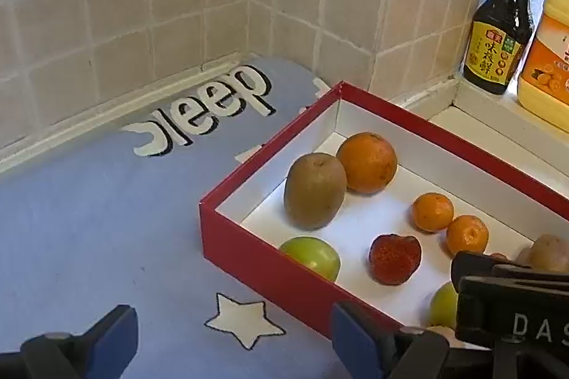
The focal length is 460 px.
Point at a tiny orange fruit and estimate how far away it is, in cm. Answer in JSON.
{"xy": [431, 210], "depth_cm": 39.4}
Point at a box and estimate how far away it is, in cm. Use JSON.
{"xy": [238, 241], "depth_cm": 34.1}
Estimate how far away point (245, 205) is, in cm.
40.2
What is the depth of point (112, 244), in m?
0.39
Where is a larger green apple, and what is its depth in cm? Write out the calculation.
Position in the image: (310, 252)
Opposite edges: (290, 239), (340, 268)
Size in pixels = √((340 − 290)² + (268 − 239)²) = 58 px
True size ≈ 4.5 cm
Distance = focal length × true size ÷ size in pixels = 460 × 4.5 ÷ 58 = 35.7 cm
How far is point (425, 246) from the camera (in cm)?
40.0
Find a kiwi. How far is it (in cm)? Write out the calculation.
Position in the image: (317, 176)
Opposite edges: (315, 153), (315, 228)
Size in pixels = 228 − 153 = 75 px
True size ≈ 6.5 cm
Distance = focal length × true size ÷ size in pixels = 460 × 6.5 ÷ 75 = 39.9 cm
